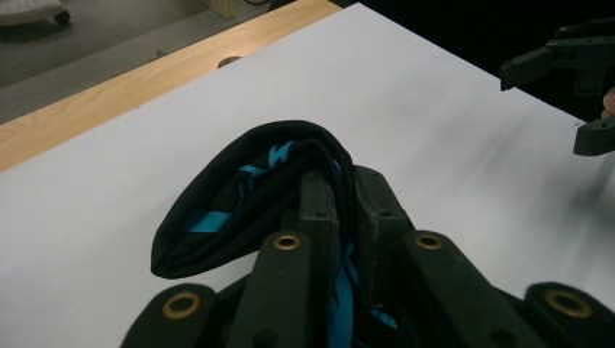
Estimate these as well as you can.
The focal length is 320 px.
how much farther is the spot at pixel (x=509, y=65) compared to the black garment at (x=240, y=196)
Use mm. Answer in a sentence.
Taking the black garment at (x=240, y=196) as the reference, the spot at pixel (x=509, y=65) is farther away by 128 millimetres.
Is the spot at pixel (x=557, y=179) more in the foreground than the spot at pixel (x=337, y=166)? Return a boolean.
False
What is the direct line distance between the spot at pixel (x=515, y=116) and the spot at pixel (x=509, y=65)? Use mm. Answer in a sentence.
The vector from the spot at pixel (x=515, y=116) to the spot at pixel (x=509, y=65) has a length of 166 millimetres.
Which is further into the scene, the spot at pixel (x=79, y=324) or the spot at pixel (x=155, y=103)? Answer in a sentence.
Seen from the camera, of the spot at pixel (x=79, y=324) and the spot at pixel (x=155, y=103) the further one is the spot at pixel (x=155, y=103).
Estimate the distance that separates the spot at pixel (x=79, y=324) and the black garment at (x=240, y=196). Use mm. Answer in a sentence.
The actual distance between the spot at pixel (x=79, y=324) and the black garment at (x=240, y=196) is close to 200 millimetres.
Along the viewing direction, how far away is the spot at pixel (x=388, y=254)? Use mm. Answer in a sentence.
The spot at pixel (x=388, y=254) lies at roughly 77 millimetres from the camera.
